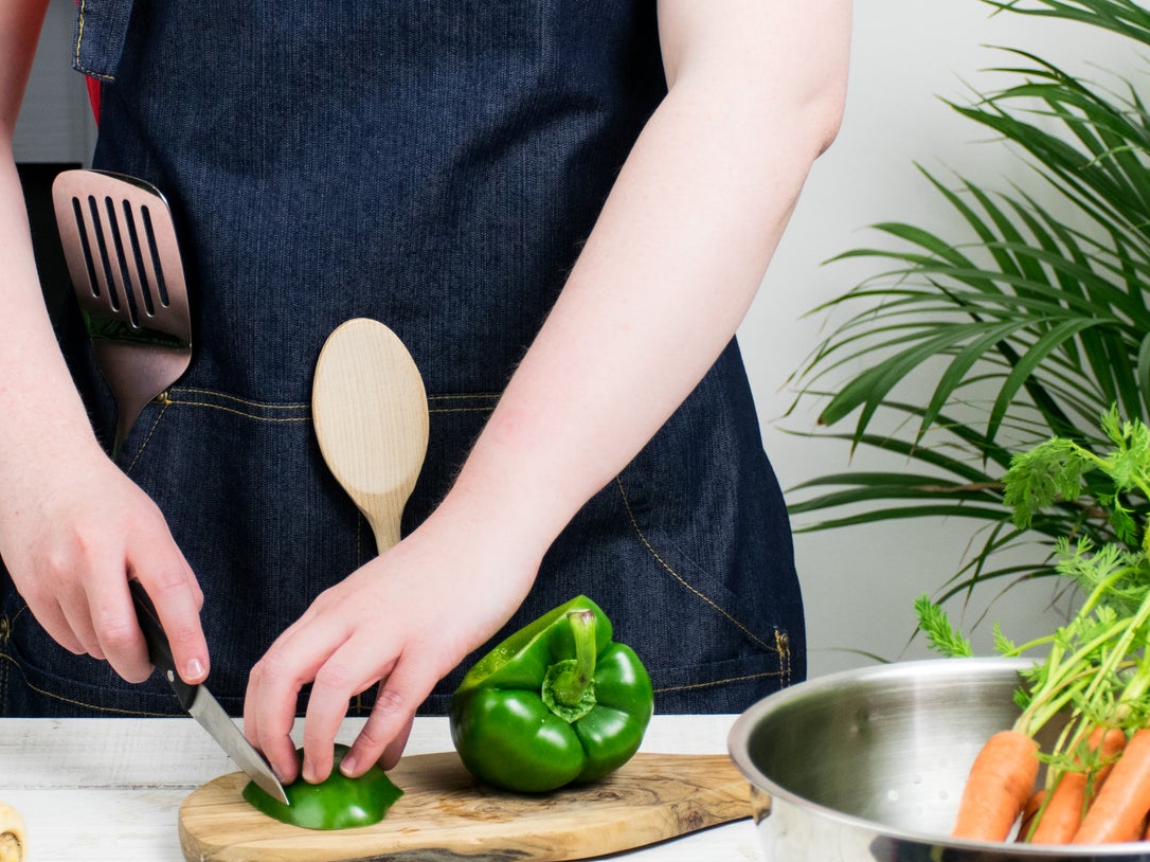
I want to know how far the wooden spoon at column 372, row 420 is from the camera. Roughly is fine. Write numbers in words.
One hundred fifty-one centimetres.
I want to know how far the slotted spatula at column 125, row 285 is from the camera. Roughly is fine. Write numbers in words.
One hundred fifty-eight centimetres.
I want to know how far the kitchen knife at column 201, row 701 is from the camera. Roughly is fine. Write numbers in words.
One hundred twenty-nine centimetres.
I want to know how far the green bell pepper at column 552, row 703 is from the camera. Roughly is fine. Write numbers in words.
One hundred twenty-nine centimetres.
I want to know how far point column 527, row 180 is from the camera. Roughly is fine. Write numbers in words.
One hundred fifty-five centimetres.
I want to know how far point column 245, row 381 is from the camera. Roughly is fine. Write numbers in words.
One hundred fifty-seven centimetres.
